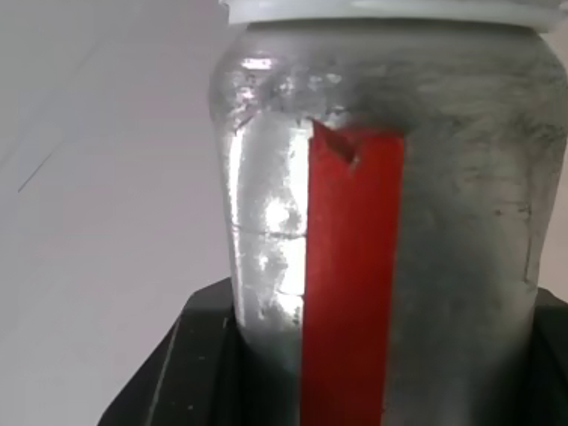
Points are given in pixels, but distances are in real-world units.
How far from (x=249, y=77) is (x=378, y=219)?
2.1 cm

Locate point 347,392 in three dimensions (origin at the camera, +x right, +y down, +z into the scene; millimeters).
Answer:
(7, 20, 66)

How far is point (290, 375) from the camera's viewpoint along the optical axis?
6.9cm

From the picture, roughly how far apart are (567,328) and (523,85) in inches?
1.28

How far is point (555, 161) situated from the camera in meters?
0.066

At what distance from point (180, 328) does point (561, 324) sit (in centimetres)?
4.9

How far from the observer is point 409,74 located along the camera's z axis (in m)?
0.059

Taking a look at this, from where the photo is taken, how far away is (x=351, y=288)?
63 millimetres

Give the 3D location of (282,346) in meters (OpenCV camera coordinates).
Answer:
(0.000, 0.016, 0.068)

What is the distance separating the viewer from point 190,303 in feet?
0.264

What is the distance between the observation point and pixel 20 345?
31.35 inches

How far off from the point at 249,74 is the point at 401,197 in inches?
0.85

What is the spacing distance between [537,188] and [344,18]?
0.028 metres

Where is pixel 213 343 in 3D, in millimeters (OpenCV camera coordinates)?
(-8, 16, 71)

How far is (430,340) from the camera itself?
63 millimetres

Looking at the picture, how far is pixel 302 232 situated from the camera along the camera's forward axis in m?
0.064

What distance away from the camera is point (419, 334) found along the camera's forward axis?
0.063m
